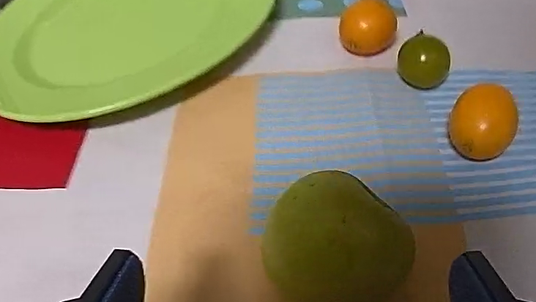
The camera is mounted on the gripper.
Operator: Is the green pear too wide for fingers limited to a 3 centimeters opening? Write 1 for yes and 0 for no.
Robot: 1
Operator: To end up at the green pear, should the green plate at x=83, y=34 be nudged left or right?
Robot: right
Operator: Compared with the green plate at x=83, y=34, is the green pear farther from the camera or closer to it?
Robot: closer
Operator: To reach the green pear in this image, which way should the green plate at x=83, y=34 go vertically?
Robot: down
